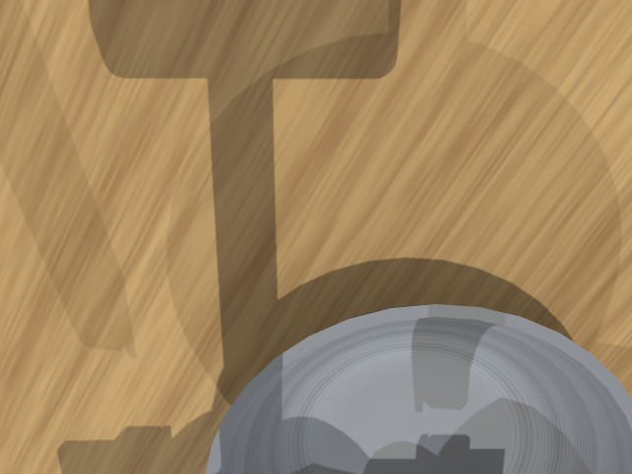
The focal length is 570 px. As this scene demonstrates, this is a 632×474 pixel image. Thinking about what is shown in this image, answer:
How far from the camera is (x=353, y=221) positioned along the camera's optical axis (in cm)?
14.4

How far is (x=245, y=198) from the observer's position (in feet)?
0.468

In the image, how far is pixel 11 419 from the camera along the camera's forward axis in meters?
0.164

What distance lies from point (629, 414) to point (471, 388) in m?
0.038

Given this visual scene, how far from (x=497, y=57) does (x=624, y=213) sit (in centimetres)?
5.1

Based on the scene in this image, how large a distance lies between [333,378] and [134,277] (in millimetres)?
60

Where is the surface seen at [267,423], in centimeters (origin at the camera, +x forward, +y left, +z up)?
(14.9, 1.3, -4.9)

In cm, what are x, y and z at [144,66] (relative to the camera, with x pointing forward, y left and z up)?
(13.2, 4.0, 4.0)

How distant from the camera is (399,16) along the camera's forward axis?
129mm

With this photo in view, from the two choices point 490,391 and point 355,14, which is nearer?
point 355,14

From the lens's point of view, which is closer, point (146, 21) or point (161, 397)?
point (146, 21)

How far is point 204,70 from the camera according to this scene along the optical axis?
0.133 meters

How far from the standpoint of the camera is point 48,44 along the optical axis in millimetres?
131

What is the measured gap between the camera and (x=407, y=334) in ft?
0.474

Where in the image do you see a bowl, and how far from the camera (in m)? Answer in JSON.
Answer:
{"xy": [434, 402], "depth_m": 0.157}

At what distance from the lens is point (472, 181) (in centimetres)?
14.1

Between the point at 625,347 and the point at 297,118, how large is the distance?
0.351 feet
